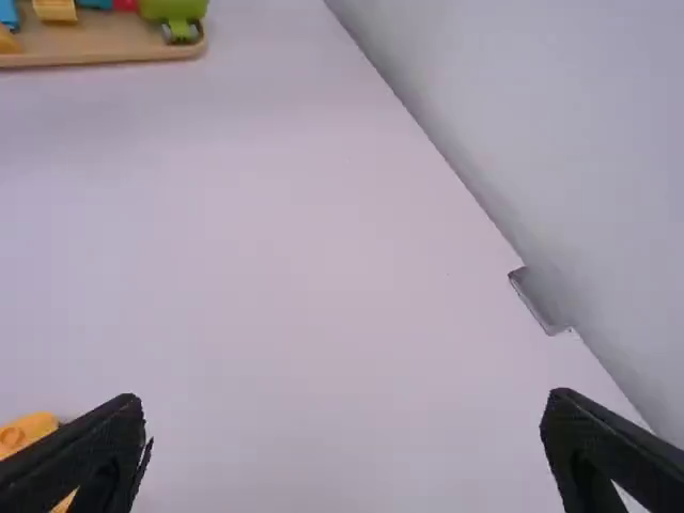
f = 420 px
Figure out the depth difference between the spot at (579, 100) and the closer spot at (546, 436)
[centimeters]

24.4 cm

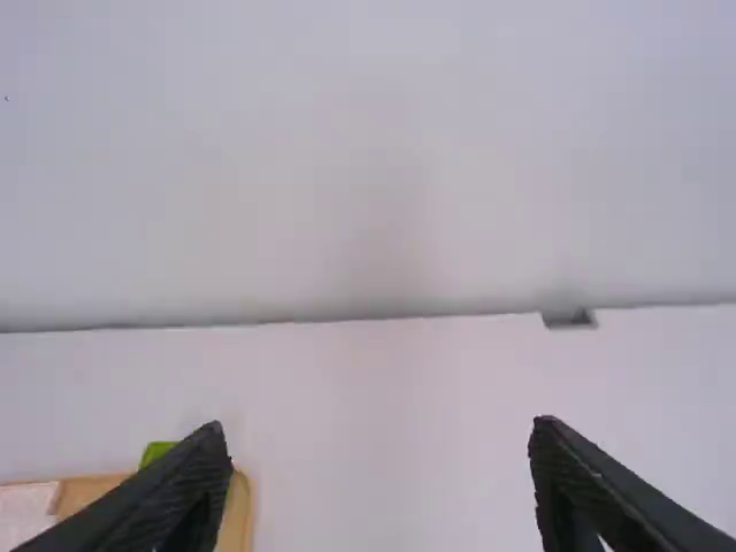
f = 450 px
Figure out the depth difference between the spot at (650, 362) and the closer spot at (615, 63)
[centimeters]

11.4 cm

